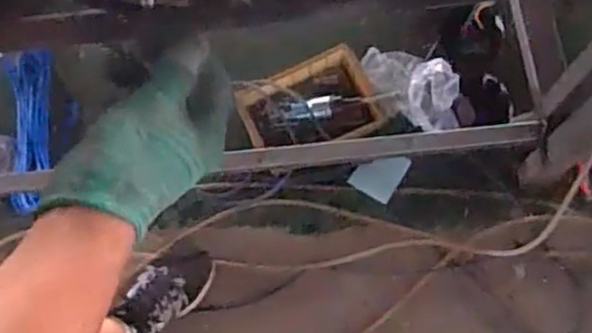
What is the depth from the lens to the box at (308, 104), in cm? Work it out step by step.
Opposite edges: (245, 130), (370, 83)
Physical span across the view ≈ 26.0 cm
Span in the image = √((370 - 245)² + (130 - 83)²) = 134 px
Focal length ≈ 660 px
Depth = focal length × physical span / span in the image = 660 × 26.0 / 134 = 128.1 cm
